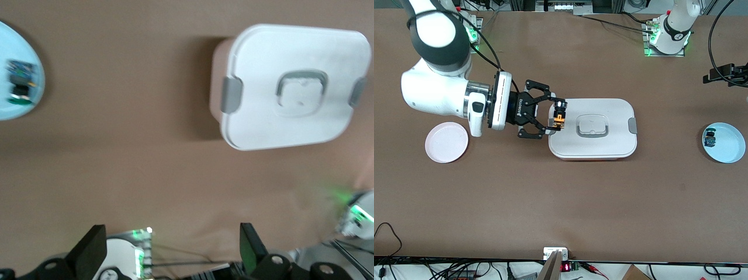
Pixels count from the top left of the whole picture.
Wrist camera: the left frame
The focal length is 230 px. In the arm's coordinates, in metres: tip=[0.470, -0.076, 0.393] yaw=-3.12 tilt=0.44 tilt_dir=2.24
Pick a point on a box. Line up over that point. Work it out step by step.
Box: pixel (291, 52)
Spot straight below the gripper: (135, 99)
Error right in the image ≈ 0.276 m
Error up in the image ≈ 0.098 m
Image right, in the arm's axes = (cos(yaw), sin(yaw)) = (cos(-3.12), sin(-3.12)) = (-1.000, -0.022)
Image up, in the arm's axes = (-sin(yaw), cos(yaw)) = (0.022, -1.000)
Move = error right · image right + error up · image up = 0.276 · (-1.000, -0.022) + 0.098 · (0.022, -1.000) = (-0.274, -0.104) m
Target = tip + move = (0.470, -0.076) + (-0.274, -0.104) = (0.196, -0.180) m
Distance to move = √((-0.274)² + (-0.104)²) = 0.293 m
Lined up before moving (within 0.02 m)? 0.293 ≥ 0.02, so no
